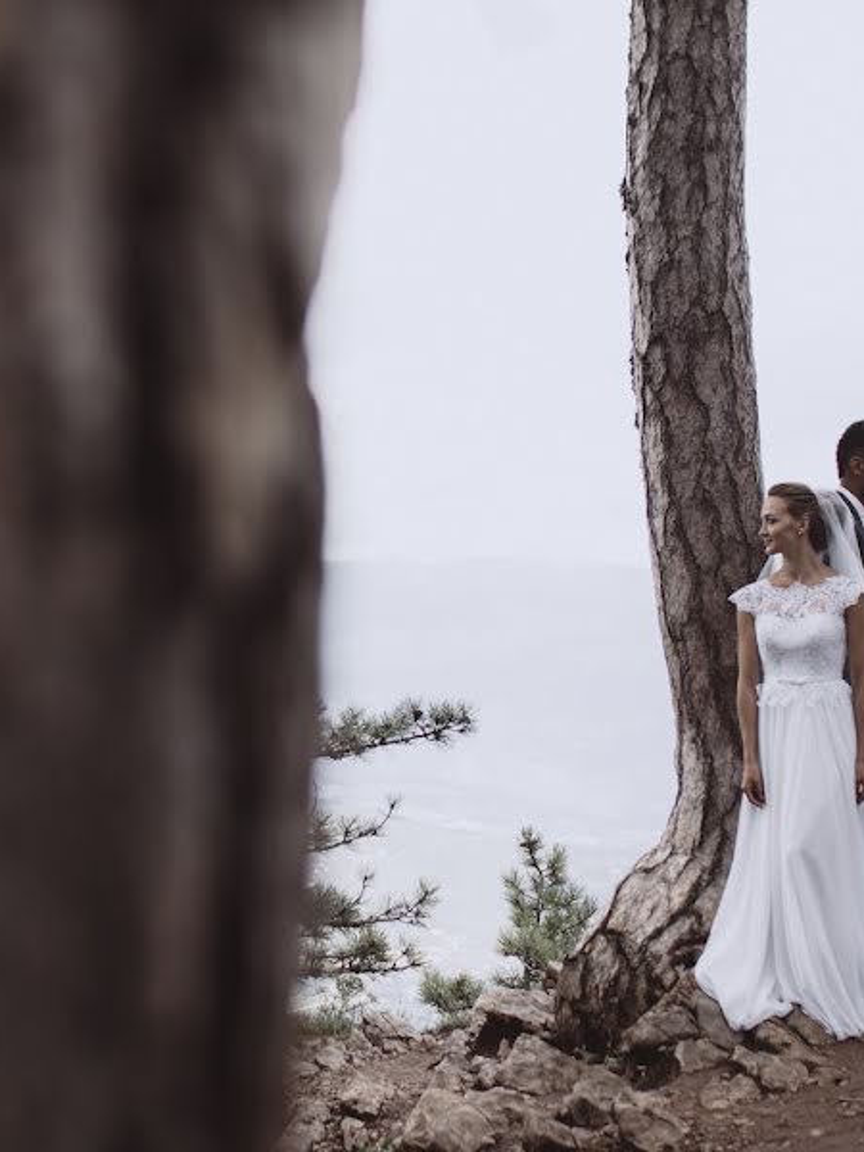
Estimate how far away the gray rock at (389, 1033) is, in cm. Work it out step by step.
Endpoints: (362, 1015), (411, 1048)
Real size ~ 31.2 cm
Apparent size = sqrt((411 - 362)**2 + (1048 - 1015)**2) = 59 px
Focal length ~ 1250 px
Depth = focal length * real size / apparent size = 1250 * 31.2 / 59 = 661.0 cm
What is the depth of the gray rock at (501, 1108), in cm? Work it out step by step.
Endpoints: (468, 1092), (534, 1119)
Real size ~ 24.0 cm
Apparent size = sqrt((534 - 468)**2 + (1119 - 1092)**2) = 71 px
Depth = focal length * real size / apparent size = 1250 * 24.0 / 71 = 422.5 cm
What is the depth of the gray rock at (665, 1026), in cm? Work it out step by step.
Endpoints: (622, 1040), (694, 1015)
Real size ~ 29.3 cm
Apparent size = sqrt((694 - 622)**2 + (1040 - 1015)**2) = 76 px
Depth = focal length * real size / apparent size = 1250 * 29.3 / 76 = 481.9 cm
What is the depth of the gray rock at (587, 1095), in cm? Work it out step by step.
Endpoints: (598, 1068), (573, 1126)
Real size ~ 21.1 cm
Apparent size = sqrt((598 - 573)**2 + (1126 - 1068)**2) = 63 px
Depth = focal length * real size / apparent size = 1250 * 21.1 / 63 = 418.7 cm
